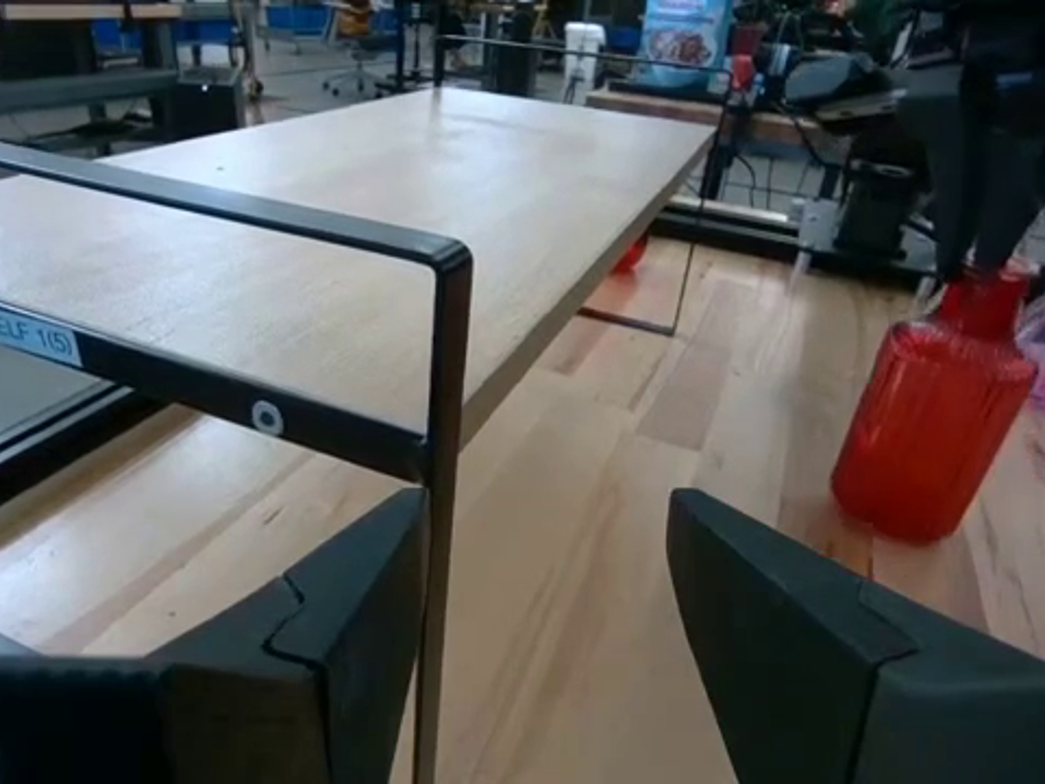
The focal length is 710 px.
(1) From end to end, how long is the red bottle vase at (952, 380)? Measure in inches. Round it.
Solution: roughly 5 inches
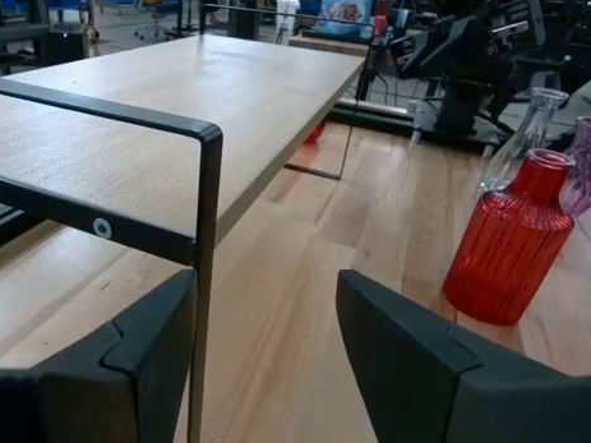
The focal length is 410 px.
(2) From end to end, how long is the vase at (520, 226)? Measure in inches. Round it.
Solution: roughly 5 inches
